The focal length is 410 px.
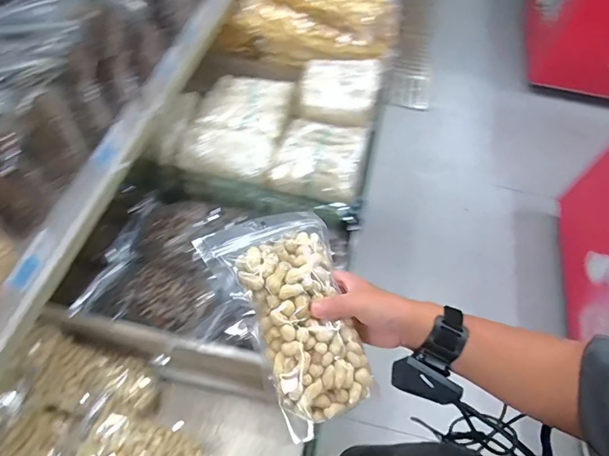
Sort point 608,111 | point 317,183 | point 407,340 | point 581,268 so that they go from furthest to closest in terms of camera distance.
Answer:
point 608,111 > point 581,268 > point 317,183 > point 407,340

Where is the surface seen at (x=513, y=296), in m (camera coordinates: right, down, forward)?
(0.850, 0.278, 1.662)

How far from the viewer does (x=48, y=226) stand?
553 mm

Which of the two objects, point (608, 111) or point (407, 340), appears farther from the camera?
point (608, 111)

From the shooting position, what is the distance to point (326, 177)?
86.1 cm

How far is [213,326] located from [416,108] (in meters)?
1.90

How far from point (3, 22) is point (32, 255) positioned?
0.955 feet

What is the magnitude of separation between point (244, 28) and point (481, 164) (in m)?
1.55

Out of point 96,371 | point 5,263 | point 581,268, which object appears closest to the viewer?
point 5,263

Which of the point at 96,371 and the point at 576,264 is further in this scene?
the point at 576,264

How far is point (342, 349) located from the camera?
412 millimetres

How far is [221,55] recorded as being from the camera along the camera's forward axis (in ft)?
3.44

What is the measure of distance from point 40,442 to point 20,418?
0.182 ft

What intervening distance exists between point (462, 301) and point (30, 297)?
165.7 centimetres

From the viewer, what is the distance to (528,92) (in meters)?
2.16

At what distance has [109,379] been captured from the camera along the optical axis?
2.261 feet

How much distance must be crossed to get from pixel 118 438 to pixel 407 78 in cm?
227.7

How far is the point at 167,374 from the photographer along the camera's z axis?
753 millimetres

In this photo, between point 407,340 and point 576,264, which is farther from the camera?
point 576,264

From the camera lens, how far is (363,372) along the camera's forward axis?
42.0 cm

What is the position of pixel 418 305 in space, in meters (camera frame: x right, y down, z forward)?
(0.121, 0.082, 0.432)

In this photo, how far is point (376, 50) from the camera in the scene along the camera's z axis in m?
1.01

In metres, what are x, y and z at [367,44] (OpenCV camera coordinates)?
(0.154, -0.446, 0.991)
